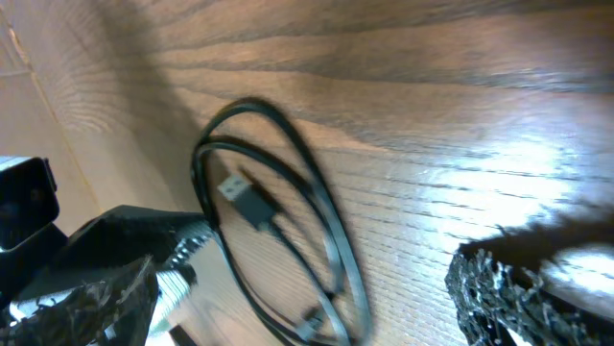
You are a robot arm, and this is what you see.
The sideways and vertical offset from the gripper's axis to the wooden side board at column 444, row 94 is 1.3 in right and 2.3 in up.
